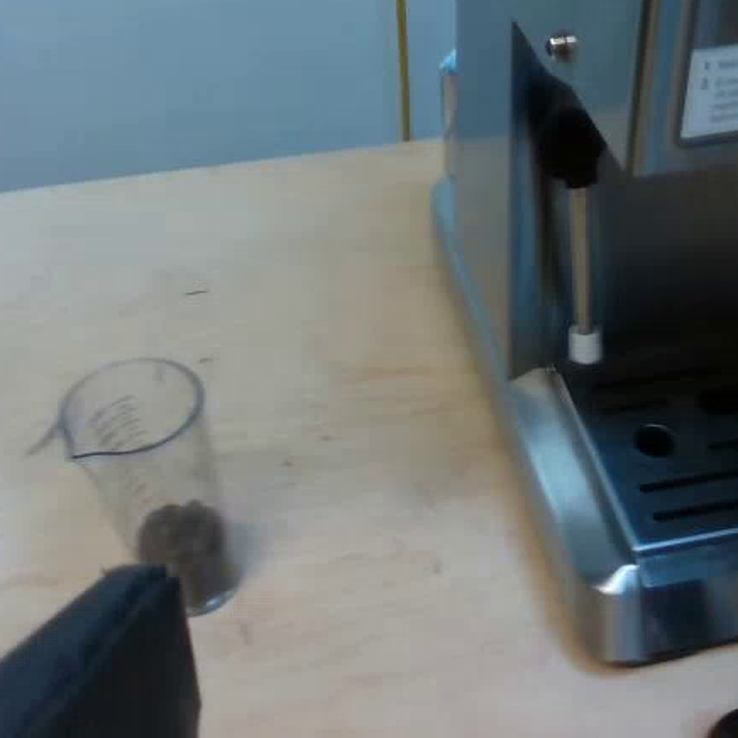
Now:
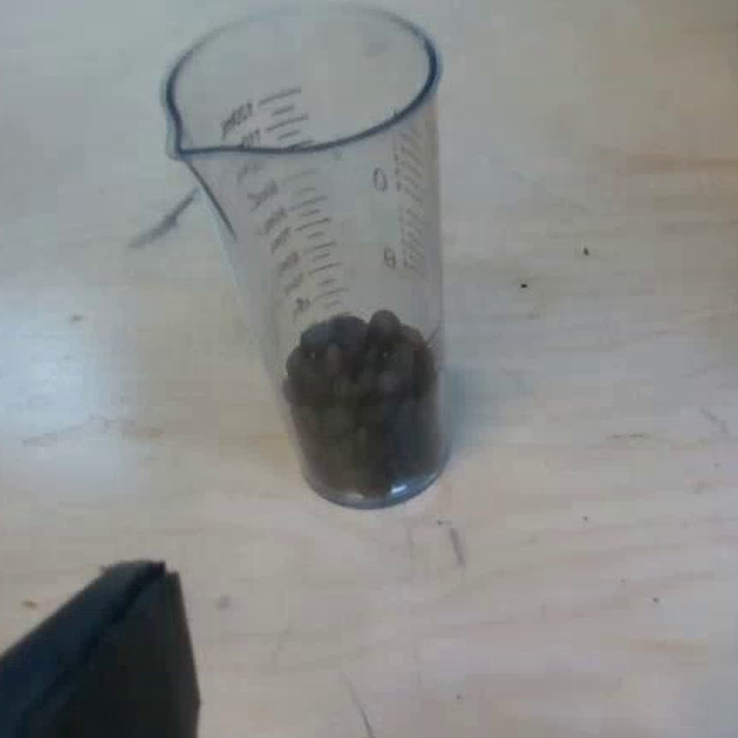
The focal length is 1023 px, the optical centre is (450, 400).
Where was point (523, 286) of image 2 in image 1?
[287, 464]
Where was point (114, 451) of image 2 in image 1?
[32, 595]
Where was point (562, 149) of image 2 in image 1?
[313, 365]
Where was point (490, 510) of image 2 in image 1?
[265, 609]
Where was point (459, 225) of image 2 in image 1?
[246, 424]
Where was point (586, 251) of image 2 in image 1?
[326, 437]
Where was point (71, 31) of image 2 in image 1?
out of view
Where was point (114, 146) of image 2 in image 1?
[6, 378]
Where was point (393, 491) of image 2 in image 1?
[208, 604]
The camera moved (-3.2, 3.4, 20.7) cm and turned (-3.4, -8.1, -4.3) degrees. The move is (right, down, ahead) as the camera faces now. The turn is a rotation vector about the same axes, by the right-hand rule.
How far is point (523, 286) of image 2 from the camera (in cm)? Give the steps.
Match in image 1: (287, 464)
Lens distortion: small
Corrected for the turn = (287, 464) rotated by (3.4, 8.1, 4.3) degrees = (431, 396)
Disparity in y = 396 − 286 = 110 px
Pixels from centre = 396 − 400 = -4 px
Depth = (focal length × move down − pixels from centre × move ahead) ÷ disparity = (1023 × 3.4 − (-4) × 20.7) ÷ 110 = (3478.2 − (-82.8)) ÷ 110 = 3561 ÷ 110 = 32.4 cm
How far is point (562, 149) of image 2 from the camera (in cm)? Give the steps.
Match in image 1: (313, 365)
Lens distortion: small
Corrected for the turn = (313, 365) rotated by (3.4, 8.1, 4.3) degrees = (463, 300)
Disparity in y = 300 − 149 = 151 px
Pixels from centre = 300 − 400 = -100 px
Depth = (focal length × move down − pixels from centre × move ahead) ÷ disparity = (1023 × 3.4 − (-100) × 20.7) ÷ 151 = (3478.2 − (-2070)) ÷ 151 = 5548.2 ÷ 151 = 36.7 cm
